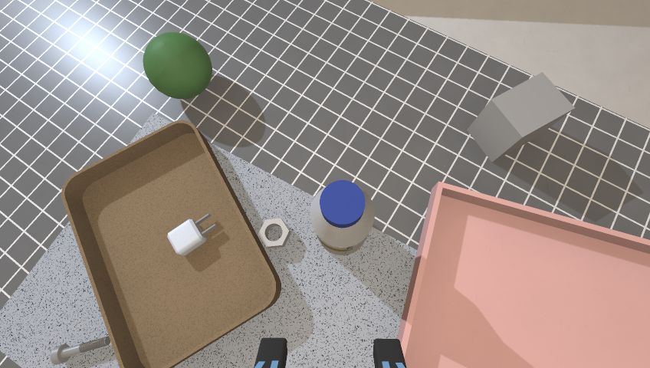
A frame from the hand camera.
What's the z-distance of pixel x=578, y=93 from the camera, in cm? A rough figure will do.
Approximately 102 centimetres.

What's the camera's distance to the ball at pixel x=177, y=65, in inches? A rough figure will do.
Estimated at 12 inches.

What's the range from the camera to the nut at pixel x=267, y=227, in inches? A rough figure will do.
Somewhere near 12 inches.

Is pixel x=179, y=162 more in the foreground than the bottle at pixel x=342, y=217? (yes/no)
no

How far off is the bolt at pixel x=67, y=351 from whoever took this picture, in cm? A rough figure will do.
29 centimetres.

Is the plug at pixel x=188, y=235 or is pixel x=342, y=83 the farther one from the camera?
Pixel x=342, y=83, by depth.

